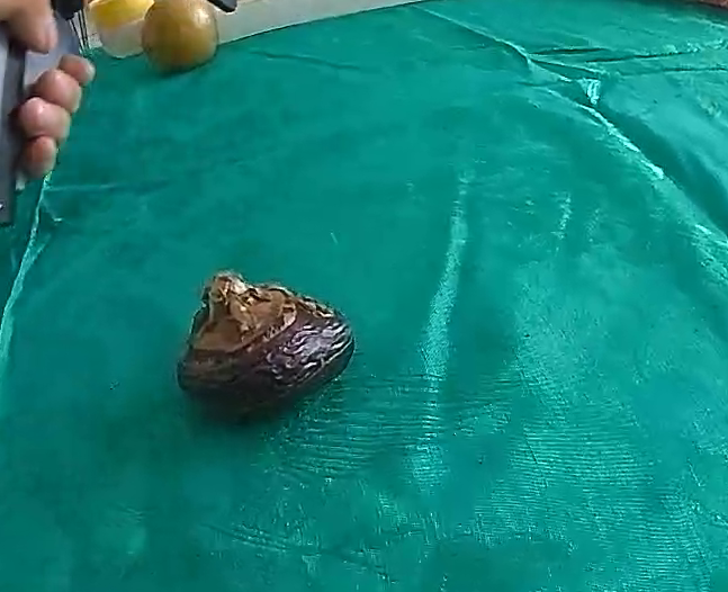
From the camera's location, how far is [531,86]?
0.30 meters

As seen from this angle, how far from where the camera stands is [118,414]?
0.18 meters

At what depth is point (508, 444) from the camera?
14.9 cm

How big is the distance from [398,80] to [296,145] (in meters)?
0.07

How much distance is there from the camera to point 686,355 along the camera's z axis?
163mm

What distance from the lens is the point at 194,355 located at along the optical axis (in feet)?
0.52

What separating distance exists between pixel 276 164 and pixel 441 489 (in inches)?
6.66

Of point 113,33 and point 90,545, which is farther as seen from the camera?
point 113,33

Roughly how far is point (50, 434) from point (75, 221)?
12.4cm

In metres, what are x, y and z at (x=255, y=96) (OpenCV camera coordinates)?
(-0.053, -0.104, 0.342)

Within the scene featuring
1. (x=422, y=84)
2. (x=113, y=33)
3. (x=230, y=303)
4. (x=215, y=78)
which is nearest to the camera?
(x=230, y=303)

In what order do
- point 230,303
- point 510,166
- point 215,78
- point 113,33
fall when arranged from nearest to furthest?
1. point 230,303
2. point 510,166
3. point 215,78
4. point 113,33

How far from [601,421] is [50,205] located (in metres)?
0.25

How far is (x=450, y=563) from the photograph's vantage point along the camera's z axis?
0.13 m

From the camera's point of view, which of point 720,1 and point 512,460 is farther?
point 720,1

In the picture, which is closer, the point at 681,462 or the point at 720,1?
the point at 681,462

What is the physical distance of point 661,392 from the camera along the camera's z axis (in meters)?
0.15

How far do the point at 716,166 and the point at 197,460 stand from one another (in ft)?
0.68

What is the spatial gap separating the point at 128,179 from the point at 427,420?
0.20 metres

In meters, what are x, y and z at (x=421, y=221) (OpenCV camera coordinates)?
(0.018, -0.025, 0.225)

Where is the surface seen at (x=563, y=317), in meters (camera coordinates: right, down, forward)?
(0.053, 0.004, 0.179)

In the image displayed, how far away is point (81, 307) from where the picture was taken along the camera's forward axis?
0.723 feet

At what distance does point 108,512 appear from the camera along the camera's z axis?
150mm
